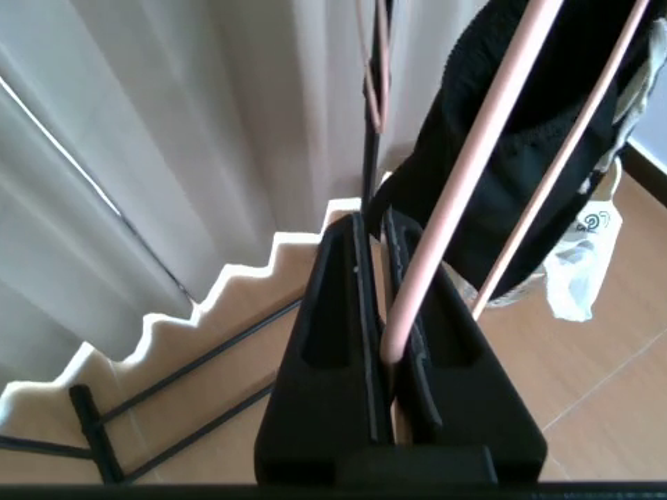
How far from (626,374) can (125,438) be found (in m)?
1.33

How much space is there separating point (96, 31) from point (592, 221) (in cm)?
101.5

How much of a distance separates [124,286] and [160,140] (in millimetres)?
421

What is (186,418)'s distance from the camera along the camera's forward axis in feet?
3.87

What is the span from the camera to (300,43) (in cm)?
77.5

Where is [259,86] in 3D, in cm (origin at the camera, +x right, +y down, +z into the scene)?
(-13.7, -30.1, 83.9)

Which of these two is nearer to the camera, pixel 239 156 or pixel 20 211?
pixel 20 211

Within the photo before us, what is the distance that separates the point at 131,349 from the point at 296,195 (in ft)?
2.04

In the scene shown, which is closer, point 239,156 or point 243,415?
point 239,156

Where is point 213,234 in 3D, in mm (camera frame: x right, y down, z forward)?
(-304, -41, 1152)

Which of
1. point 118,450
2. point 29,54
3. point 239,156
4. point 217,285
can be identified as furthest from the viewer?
point 217,285

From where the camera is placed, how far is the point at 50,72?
584 millimetres

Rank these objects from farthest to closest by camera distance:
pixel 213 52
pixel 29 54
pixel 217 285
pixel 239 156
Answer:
pixel 217 285 → pixel 239 156 → pixel 213 52 → pixel 29 54

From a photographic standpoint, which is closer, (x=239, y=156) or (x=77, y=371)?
(x=239, y=156)

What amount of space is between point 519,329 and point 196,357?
0.90 meters

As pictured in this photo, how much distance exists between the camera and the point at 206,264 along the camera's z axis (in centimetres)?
121.5

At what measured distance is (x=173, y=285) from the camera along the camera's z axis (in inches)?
43.97

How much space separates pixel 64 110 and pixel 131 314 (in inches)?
26.50

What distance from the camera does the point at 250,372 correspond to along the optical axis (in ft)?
4.04

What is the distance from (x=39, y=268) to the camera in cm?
84.4

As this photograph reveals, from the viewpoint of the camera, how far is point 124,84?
693 mm

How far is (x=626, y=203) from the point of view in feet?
4.84

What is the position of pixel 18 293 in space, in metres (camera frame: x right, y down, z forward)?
(-0.589, 0.082, 0.851)
